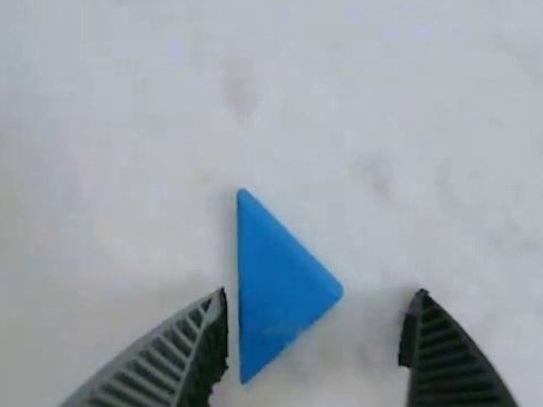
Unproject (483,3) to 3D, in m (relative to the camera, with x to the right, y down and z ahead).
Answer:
(0.042, -0.040, 0.104)

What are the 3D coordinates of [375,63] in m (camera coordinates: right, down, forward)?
(0.022, -0.029, 0.108)

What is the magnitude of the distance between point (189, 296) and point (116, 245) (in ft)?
0.072

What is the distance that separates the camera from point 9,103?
121mm

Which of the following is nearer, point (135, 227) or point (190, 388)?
point (190, 388)

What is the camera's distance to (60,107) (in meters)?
0.119

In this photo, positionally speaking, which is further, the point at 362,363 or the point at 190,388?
the point at 362,363

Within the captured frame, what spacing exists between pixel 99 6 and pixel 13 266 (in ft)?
0.222

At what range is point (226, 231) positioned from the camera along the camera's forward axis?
0.388 ft

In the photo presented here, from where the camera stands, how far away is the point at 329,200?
0.114 metres

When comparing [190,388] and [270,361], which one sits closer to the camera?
[190,388]

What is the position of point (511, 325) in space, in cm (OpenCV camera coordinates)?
(5.3, 2.7, 11.3)

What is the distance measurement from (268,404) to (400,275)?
0.046 m

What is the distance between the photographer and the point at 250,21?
0.362 feet

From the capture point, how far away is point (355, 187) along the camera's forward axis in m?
0.113

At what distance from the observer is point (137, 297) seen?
124mm

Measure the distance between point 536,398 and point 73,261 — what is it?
114 millimetres

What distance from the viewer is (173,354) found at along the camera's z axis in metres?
0.098

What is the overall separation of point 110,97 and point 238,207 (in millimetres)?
40

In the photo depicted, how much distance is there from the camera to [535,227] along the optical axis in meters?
0.109

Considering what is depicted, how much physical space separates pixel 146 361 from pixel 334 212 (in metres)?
0.051
